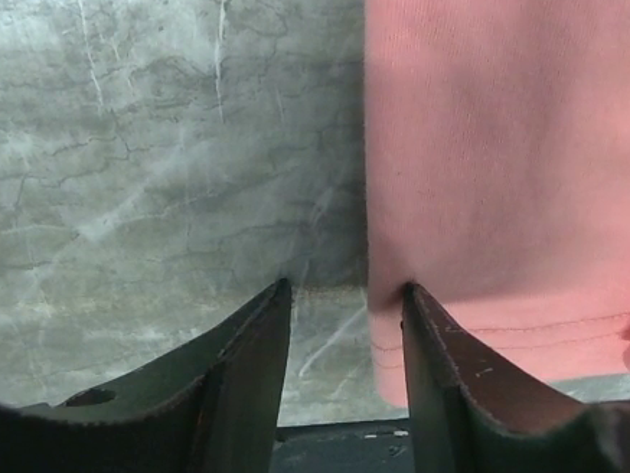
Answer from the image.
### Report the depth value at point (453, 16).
About 4.0 inches

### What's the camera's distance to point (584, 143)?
About 4.7 inches

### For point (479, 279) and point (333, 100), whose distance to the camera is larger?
Point (479, 279)

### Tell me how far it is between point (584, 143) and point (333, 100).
About 2.2 inches

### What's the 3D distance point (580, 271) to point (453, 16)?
About 3.2 inches

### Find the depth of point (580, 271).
About 5.8 inches

